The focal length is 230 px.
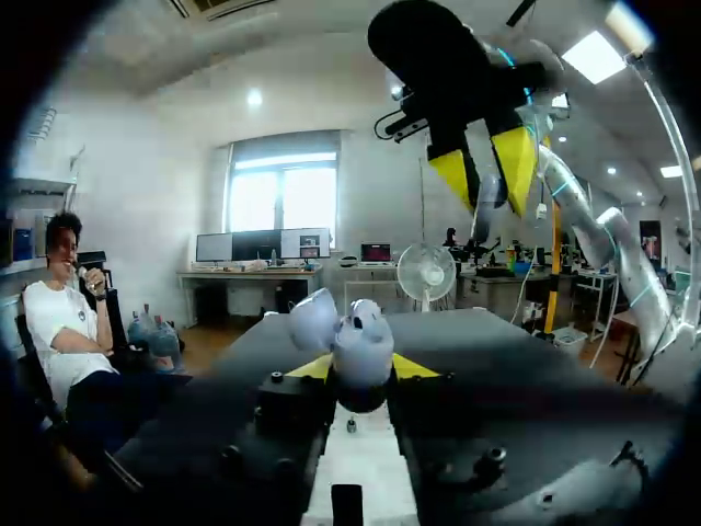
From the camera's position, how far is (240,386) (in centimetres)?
27.5

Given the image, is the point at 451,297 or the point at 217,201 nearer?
the point at 451,297

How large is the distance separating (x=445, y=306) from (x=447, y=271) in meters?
0.997

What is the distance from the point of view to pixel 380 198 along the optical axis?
277.7 cm

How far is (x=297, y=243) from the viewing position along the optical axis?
2442 millimetres

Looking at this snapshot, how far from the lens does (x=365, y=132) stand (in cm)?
269.9

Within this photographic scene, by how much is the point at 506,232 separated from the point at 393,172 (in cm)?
170.9

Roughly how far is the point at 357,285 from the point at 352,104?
2.051m

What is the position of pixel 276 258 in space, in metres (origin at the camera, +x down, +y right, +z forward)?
(-0.112, -0.924, 2.415)

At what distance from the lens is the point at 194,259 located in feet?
7.906

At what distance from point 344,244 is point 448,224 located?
135.9 centimetres

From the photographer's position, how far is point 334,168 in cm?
278.1

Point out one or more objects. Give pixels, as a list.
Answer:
- earbud case [353, 339]

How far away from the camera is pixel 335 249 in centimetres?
277.1

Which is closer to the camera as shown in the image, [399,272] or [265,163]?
[399,272]

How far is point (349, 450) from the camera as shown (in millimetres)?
171

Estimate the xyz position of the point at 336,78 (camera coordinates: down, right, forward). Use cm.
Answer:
(-182.5, -23.1, 165.3)

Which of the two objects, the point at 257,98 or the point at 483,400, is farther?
the point at 257,98
